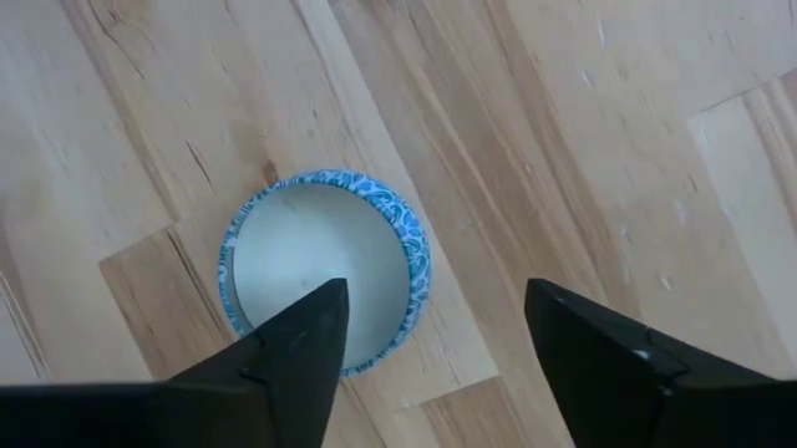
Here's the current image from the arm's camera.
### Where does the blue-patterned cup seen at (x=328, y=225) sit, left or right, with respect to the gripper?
Left

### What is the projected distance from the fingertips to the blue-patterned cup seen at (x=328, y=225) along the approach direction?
About 1.1 cm

